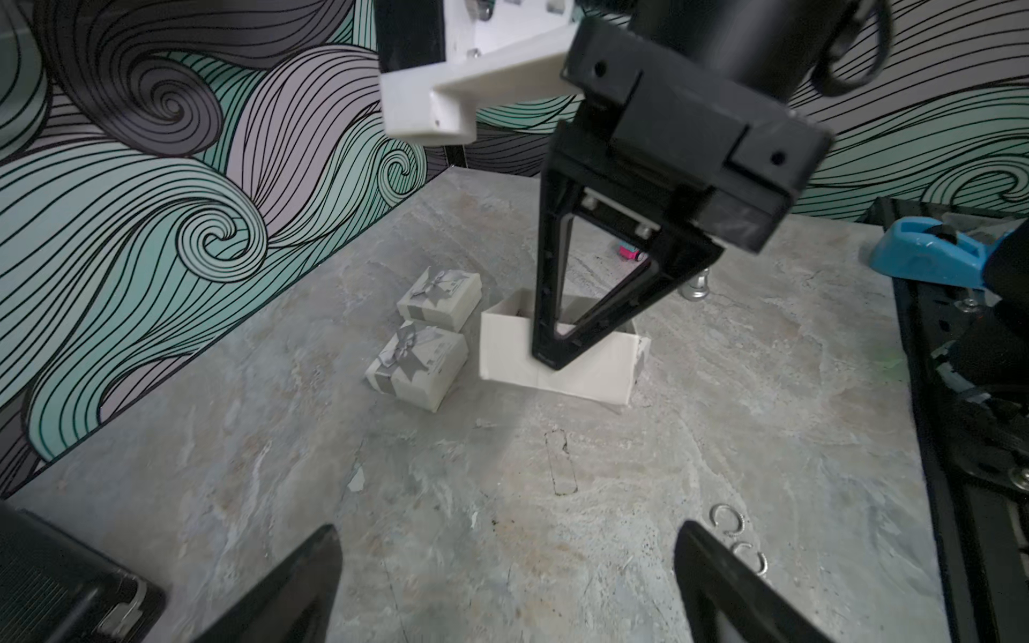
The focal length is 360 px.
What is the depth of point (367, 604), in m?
0.258
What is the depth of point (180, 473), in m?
0.351
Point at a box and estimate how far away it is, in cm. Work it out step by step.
Location: (412, 371)
Edges: (387, 343), (452, 382)
Size in the image = √((452 - 387)² + (382 - 343)²) = 76 px
True size ≈ 7.7 cm
Depth = focal length × true size / size in the image = 360 × 7.7 / 76 = 36.5 cm
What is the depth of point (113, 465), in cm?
36.6
